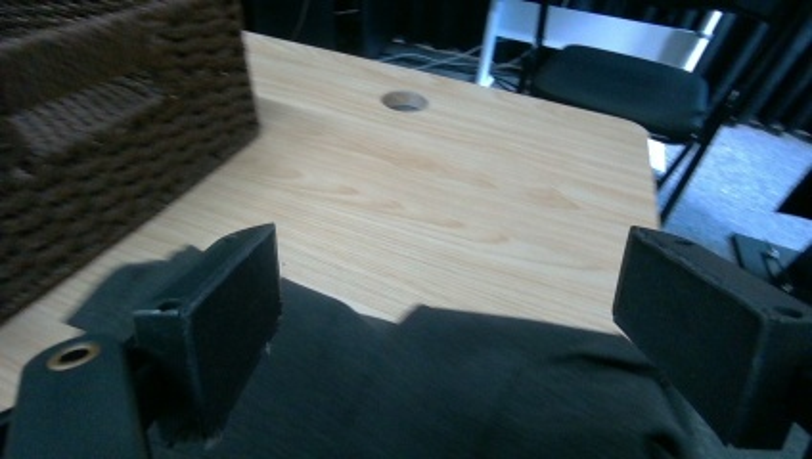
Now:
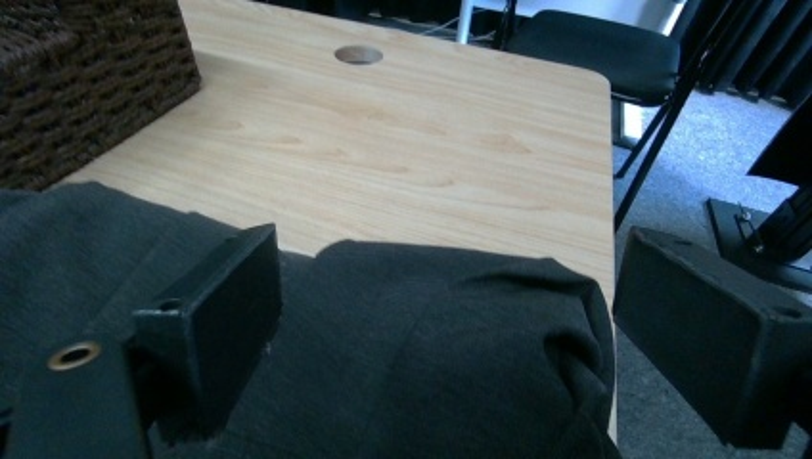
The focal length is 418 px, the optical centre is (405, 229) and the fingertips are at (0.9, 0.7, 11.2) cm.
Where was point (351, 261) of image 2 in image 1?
[430, 329]
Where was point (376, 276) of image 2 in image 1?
[456, 347]
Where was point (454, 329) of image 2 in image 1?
[544, 414]
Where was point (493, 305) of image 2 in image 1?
[577, 389]
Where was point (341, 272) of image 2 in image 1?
[421, 340]
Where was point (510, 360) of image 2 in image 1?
[606, 454]
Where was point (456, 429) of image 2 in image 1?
out of view
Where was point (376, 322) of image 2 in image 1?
[461, 397]
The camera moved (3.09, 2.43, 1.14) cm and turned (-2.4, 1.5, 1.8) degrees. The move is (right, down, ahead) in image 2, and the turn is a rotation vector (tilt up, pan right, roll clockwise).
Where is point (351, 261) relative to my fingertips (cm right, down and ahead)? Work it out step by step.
Match in image 1: (430, 329)
Lens distortion: small
Without the rotation = (430, 329) rotated by (2.4, -1.5, -1.8) degrees = (422, 310)
Shift in x = 422 - 351 = 71 px
Pixels from centre = 422 - 405 = 17 px
Depth = (focal length * move right - pixels from centre * move ahead) / shift = (418 * 3.09 - 17 * 1.14) / 71 = (1291.62 - 19.38) / 71 = 1272.24 / 71 = 17.9 cm
Right of the camera = (x - centre x) * depth / focal length = (351 - 405) * 17.9 / 418 = -2.3 cm
Down from the camera = (y - centre y) * depth / focal length = (261 - 229) * 17.9 / 418 = 1.4 cm
From the fingertips = (right, down, depth) - fingertips = (-2.3, 1.4, 17.9) - (0.9, 0.7, 11.2) = (-3.2, 0.7, 6.7) cm
Between the fingers? no
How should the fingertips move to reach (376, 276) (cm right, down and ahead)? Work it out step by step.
Match in image 1: (456, 347)
Lens distortion: small
Without the rotation = (456, 347) rotated by (2.4, -1.5, -1.8) degrees = (448, 327)
Shift in x = 448 - 376 = 72 px
Pixels from centre = 448 - 405 = 43 px
Depth = (focal length * move right - pixels from centre * move ahead) / shift = (418 * 3.09 - 43 * 1.14) / 72 = (1291.62 - 49.02) / 72 = 1242.6 / 72 = 17.3 cm
Right of the camera = (x - centre x) * depth / focal length = (376 - 405) * 17.3 / 418 = -1.2 cm
Down from the camera = (y - centre y) * depth / focal length = (276 - 229) * 17.3 / 418 = 1.9 cm
From the fingertips = (right, down, depth) - fingertips = (-1.2, 1.9, 17.3) - (0.9, 0.7, 11.2) = (-2.1, 1.2, 6.1) cm
Between the fingers? no
